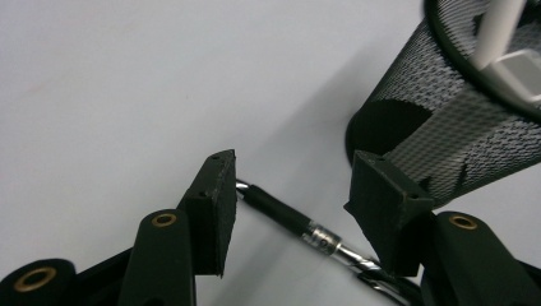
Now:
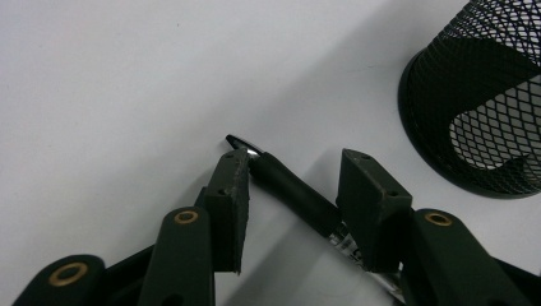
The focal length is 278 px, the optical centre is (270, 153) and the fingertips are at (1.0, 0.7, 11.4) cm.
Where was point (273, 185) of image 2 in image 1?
[259, 204]
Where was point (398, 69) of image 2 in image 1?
[344, 123]
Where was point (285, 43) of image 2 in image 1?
[263, 107]
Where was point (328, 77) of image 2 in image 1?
[294, 130]
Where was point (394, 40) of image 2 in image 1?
[341, 102]
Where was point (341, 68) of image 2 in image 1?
[303, 123]
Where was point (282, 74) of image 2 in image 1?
[262, 129]
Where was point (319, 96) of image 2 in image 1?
[288, 144]
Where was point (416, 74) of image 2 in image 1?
[355, 126]
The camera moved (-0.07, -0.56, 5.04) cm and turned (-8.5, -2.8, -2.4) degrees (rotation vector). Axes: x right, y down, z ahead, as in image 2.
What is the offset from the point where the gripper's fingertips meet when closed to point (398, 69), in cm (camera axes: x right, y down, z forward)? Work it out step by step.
Match in image 1: (344, 123)
Lens distortion: small
Corrected for the turn = (344, 123) rotated by (8.5, 2.8, 2.4) degrees = (363, 83)
Disparity in x = 363 - 398 = -35 px
Pixels from centre = 363 - 270 = 93 px
Depth = (focal length * move right - pixels from centre * move ahead) / disparity = (278 * (-0.07) - 93 * 5.04) / (-35) = (-19.46 - 468.72) / (-35) = -488.18 / (-35) = 13.9 cm
Right of the camera = (x - centre x) * depth / focal length = (398 - 270) * 13.9 / 278 = 6.4 cm
Down from the camera = (y - centre y) * depth / focal length = (69 - 153) * 13.9 / 278 = -4.2 cm
From the fingertips = (right, down, depth) - fingertips = (6.4, -4.2, 13.9) - (1.0, 0.7, 11.4) = (5.4, -4.9, 2.5) cm
Would the fingertips close on that exact spot? no
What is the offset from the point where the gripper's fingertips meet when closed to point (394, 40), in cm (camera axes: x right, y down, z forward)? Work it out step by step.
Match in image 1: (341, 102)
Lens distortion: small
Corrected for the turn = (341, 102) rotated by (8.5, 2.8, 2.4) degrees = (362, 60)
Disparity in x = 362 - 394 = -32 px
Pixels from centre = 362 - 270 = 92 px
Depth = (focal length * move right - pixels from centre * move ahead) / disparity = (278 * (-0.07) - 92 * 5.04) / (-32) = (-19.46 - 463.68) / (-32) = -483.14 / (-32) = 15.1 cm
Right of the camera = (x - centre x) * depth / focal length = (394 - 270) * 15.1 / 278 = 6.7 cm
Down from the camera = (y - centre y) * depth / focal length = (40 - 153) * 15.1 / 278 = -6.1 cm
From the fingertips = (right, down, depth) - fingertips = (6.7, -6.1, 15.1) - (1.0, 0.7, 11.4) = (5.7, -6.8, 3.7) cm
Would the fingertips close on that exact spot? no
